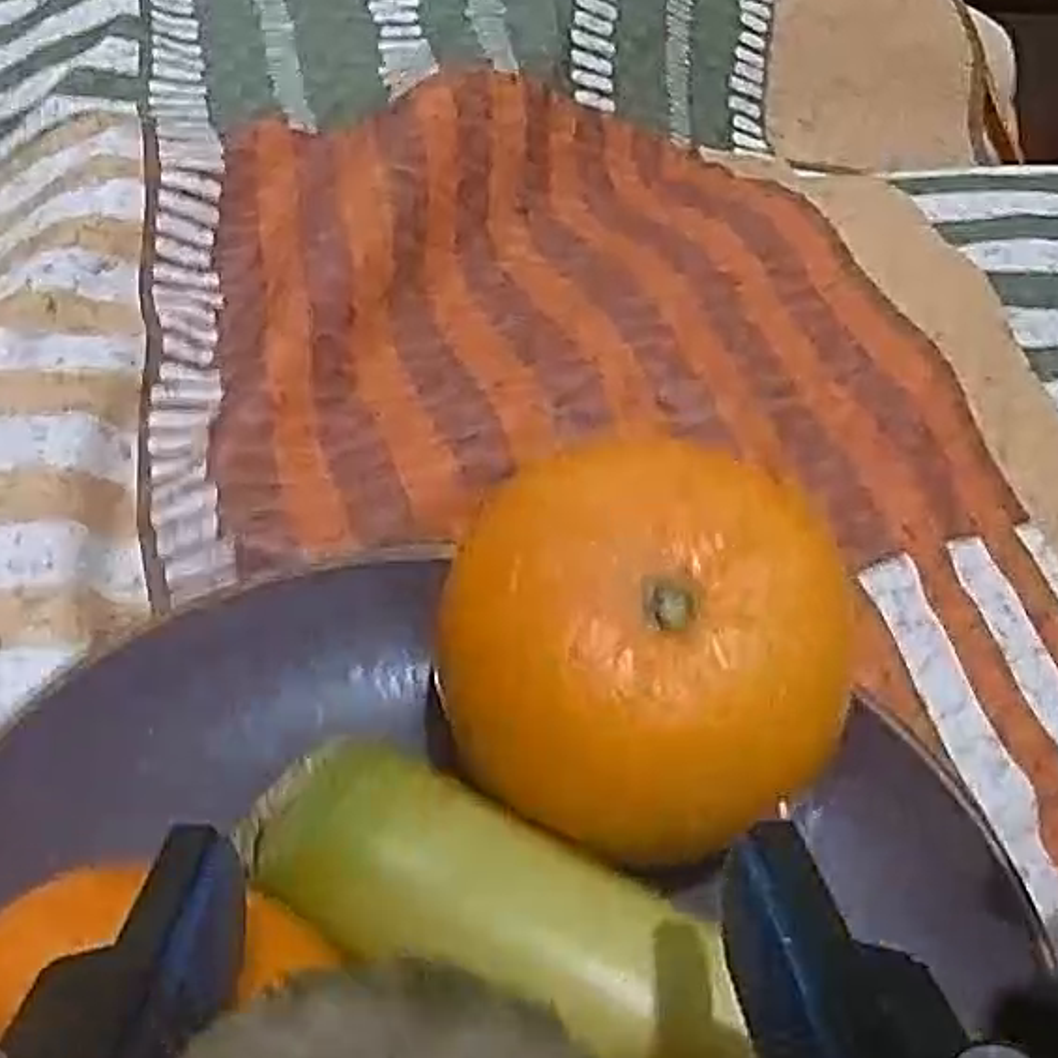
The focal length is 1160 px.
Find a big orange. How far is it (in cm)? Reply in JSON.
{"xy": [652, 654], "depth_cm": 15.9}
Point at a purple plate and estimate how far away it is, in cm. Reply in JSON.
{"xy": [924, 869], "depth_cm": 18.7}
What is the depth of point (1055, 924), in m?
0.19
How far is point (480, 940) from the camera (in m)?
0.15
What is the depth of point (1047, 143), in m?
1.57
